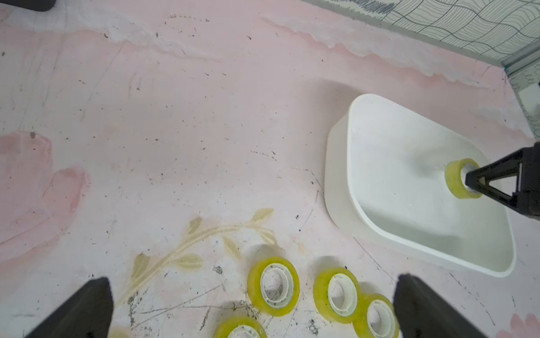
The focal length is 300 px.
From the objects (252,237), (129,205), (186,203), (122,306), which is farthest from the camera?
(252,237)

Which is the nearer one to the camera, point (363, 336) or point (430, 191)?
point (363, 336)

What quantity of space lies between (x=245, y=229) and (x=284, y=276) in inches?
2.28

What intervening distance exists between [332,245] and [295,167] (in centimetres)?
9.2

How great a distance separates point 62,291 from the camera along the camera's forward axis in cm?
24.6

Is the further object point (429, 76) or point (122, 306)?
point (429, 76)

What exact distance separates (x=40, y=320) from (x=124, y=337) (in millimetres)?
63

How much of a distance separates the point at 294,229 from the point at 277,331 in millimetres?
92

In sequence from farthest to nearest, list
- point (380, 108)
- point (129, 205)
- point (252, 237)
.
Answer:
point (380, 108) > point (252, 237) > point (129, 205)

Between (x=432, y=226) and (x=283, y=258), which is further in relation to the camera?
(x=432, y=226)

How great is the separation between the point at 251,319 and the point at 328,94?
29.0 cm

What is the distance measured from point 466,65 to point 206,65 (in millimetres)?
563

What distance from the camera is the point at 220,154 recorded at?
337 mm

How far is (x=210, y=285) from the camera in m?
0.296

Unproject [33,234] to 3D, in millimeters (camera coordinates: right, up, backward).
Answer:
(-193, -49, -246)

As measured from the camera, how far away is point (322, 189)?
383 millimetres

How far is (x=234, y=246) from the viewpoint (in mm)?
316

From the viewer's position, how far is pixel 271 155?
1.202ft

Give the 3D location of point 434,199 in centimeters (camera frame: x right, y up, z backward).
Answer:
(23.3, -3.7, -45.8)

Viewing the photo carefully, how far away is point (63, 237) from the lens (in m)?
0.254

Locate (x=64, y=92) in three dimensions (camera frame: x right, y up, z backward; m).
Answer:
(-0.205, 0.071, -0.284)

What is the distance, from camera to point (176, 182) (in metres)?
0.308

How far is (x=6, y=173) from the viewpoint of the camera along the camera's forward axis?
9.73 inches
